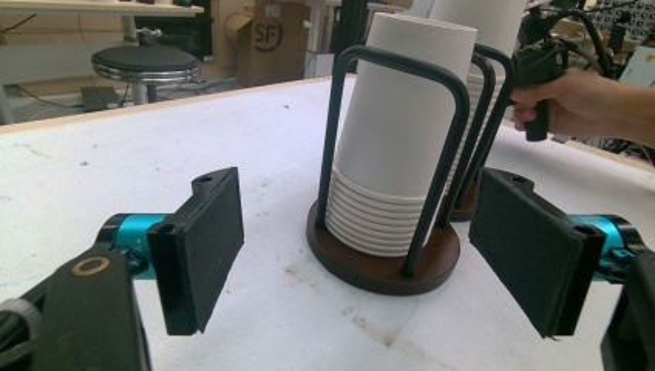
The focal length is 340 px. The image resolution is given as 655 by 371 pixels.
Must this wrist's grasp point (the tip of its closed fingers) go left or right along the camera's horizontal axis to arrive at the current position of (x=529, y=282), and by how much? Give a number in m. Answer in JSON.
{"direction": "right", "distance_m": 0.040}

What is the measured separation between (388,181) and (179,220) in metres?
0.13

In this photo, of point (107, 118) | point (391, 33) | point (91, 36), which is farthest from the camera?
point (91, 36)

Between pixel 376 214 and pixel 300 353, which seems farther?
pixel 376 214

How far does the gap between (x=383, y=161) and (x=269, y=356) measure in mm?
113

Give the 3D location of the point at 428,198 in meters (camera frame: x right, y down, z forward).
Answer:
(0.051, 0.007, 0.168)

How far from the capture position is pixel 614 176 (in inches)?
16.32

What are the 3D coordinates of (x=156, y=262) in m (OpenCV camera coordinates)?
(-0.037, 0.016, 0.072)

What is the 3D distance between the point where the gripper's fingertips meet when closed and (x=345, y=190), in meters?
0.09

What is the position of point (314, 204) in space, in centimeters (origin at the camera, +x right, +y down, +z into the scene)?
(-1.0, 1.4, 24.7)

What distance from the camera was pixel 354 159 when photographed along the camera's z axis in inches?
7.58

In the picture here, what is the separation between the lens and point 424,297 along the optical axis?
0.664ft

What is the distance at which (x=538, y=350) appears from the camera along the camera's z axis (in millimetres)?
181

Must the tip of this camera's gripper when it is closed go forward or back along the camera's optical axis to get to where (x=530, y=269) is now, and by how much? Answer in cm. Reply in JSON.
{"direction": "back", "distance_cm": 3.1}

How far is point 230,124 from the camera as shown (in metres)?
0.39

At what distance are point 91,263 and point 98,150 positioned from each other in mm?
290

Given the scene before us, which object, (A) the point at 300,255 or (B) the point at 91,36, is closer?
(A) the point at 300,255

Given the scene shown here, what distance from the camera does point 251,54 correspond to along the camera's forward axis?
2456 millimetres

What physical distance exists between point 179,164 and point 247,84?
96.98 inches

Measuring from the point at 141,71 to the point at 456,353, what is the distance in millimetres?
1114

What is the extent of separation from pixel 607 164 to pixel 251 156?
470 mm

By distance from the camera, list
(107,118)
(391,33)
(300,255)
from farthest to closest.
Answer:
(107,118) > (300,255) > (391,33)

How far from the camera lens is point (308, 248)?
0.23 meters

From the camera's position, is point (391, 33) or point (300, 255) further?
point (300, 255)

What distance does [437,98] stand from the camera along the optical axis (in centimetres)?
16.8

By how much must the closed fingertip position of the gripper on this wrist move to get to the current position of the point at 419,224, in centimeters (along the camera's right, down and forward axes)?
(3.9, 1.3, 6.4)

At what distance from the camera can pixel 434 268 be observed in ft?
0.69
